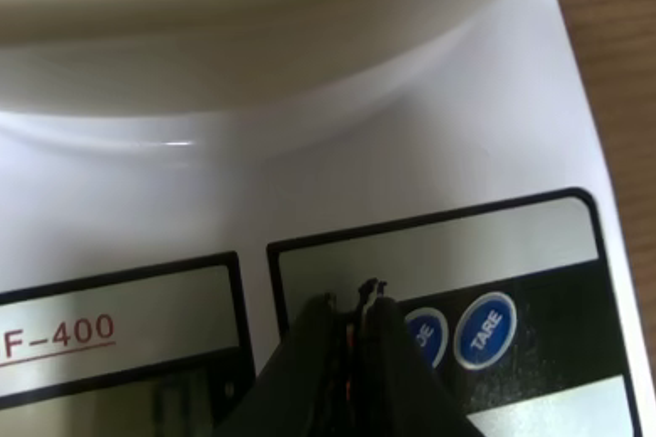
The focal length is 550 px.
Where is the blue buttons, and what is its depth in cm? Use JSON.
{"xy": [485, 328], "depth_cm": 10.7}
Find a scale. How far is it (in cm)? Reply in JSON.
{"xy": [66, 190], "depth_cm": 9.9}
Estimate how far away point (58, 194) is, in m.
0.10
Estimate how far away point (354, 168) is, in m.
0.11
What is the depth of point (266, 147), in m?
0.11
